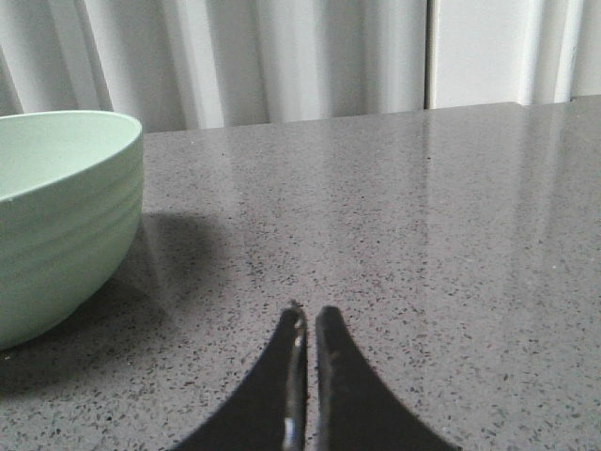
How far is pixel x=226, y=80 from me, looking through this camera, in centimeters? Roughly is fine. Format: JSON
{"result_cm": 62}
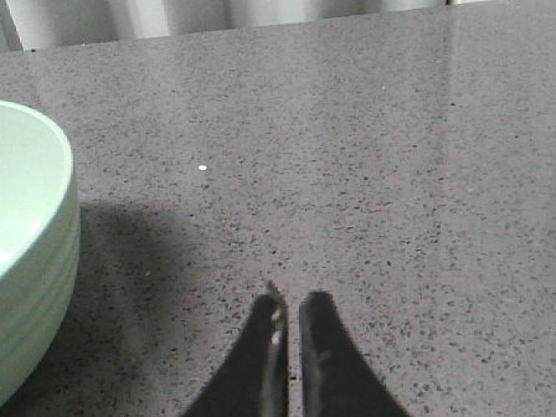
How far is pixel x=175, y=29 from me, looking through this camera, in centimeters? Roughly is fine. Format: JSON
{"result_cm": 61}
